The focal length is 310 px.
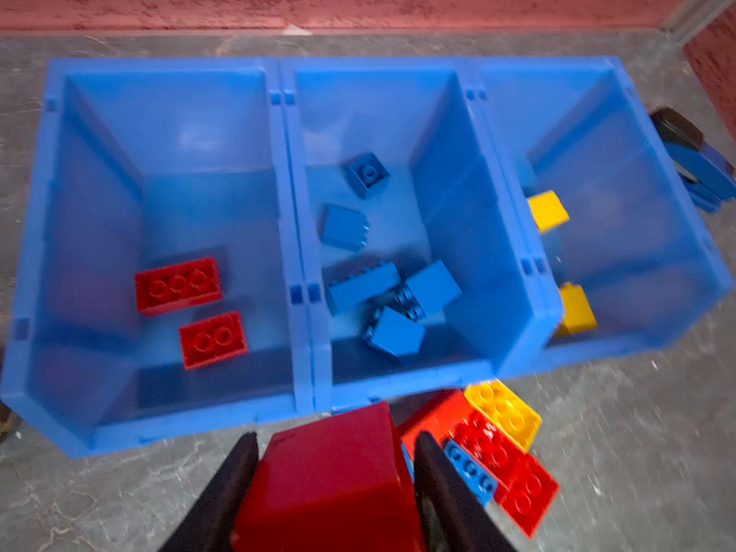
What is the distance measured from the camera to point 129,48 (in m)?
0.325

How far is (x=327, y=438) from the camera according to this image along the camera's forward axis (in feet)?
0.286

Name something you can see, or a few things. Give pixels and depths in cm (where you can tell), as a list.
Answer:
- containers (165, 66)
- red brick (326, 483): 7.1 cm
- end bin (89, 200): 19.6 cm

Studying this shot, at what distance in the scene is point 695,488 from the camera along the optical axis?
0.325m

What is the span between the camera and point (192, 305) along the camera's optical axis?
253 millimetres

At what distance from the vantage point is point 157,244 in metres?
0.268

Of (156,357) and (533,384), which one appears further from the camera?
(533,384)

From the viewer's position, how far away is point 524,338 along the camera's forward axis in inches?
8.83

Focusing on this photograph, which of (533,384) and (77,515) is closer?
(77,515)

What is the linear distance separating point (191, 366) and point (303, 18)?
0.427 metres

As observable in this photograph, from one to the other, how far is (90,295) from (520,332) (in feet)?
0.951

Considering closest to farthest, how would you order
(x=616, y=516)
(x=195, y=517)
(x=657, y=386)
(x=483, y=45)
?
(x=195, y=517)
(x=616, y=516)
(x=657, y=386)
(x=483, y=45)

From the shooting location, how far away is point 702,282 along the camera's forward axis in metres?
0.265

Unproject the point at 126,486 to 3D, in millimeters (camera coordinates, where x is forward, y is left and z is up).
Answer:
(218, 185, -151)

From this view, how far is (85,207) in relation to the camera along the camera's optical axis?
0.190m

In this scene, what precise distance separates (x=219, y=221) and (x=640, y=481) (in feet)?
1.492

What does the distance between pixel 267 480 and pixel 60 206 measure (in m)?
0.206

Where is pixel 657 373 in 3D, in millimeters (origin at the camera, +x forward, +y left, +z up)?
(352, -294, -94)
